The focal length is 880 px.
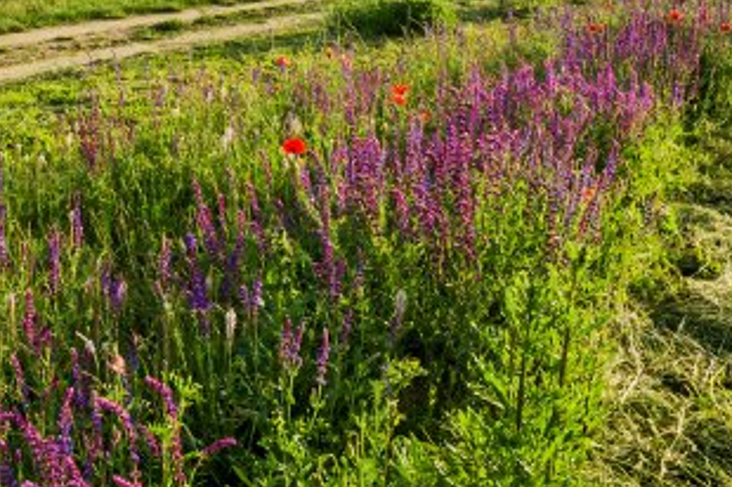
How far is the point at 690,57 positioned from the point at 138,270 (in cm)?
543

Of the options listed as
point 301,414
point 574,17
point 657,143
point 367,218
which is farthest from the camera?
point 574,17

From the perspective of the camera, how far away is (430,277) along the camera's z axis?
3.54 meters

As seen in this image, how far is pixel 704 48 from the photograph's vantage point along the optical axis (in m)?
8.26

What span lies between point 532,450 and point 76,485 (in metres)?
1.27

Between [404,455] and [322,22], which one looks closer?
[404,455]

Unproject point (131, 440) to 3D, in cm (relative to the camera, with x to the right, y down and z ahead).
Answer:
(-60, 50, 218)

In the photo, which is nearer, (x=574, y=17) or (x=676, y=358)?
(x=676, y=358)

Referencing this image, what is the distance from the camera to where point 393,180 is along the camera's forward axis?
4.37m

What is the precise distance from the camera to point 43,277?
310 centimetres

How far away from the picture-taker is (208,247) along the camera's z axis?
3.49 meters

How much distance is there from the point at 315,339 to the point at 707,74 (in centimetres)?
620

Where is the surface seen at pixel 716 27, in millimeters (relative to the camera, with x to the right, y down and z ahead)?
(3080, -1989, 8758)

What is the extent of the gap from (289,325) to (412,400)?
94 cm

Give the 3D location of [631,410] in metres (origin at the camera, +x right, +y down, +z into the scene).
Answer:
(1.01, 0.65, 3.85)

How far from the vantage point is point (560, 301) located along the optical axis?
10.7 ft

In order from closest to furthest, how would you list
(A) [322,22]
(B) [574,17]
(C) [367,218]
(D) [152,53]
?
(C) [367,218], (B) [574,17], (D) [152,53], (A) [322,22]

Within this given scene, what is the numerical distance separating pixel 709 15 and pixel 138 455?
26.4 ft

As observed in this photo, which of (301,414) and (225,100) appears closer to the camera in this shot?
(301,414)

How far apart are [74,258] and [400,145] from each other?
1.95 meters

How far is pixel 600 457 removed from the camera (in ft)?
11.5

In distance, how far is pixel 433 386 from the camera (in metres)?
3.27

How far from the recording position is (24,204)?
455 cm
